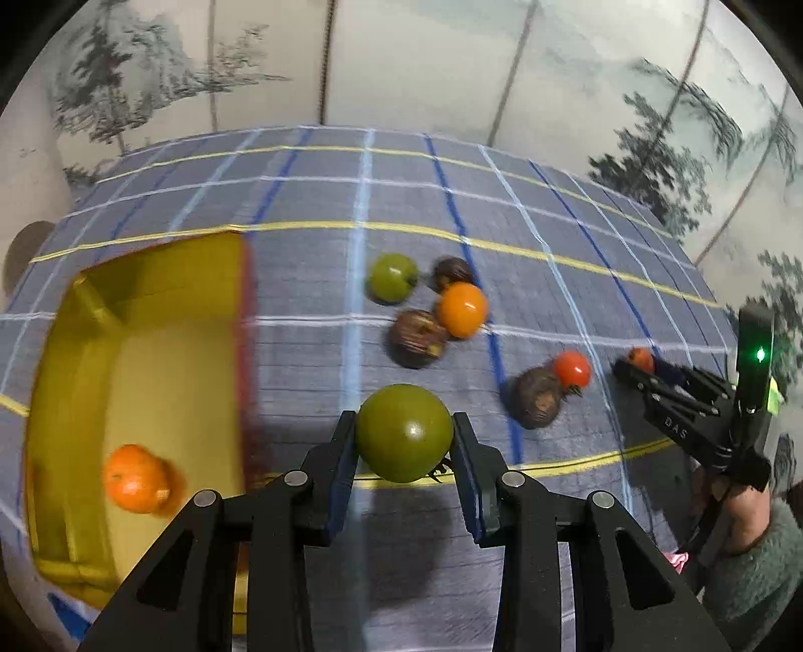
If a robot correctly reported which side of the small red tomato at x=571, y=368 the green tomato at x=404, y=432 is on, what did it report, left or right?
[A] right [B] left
[B]

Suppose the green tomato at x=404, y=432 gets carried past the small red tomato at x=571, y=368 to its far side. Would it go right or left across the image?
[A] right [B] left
[A]

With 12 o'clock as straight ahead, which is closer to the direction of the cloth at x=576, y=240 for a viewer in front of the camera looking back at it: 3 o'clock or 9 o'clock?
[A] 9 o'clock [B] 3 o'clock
[A]

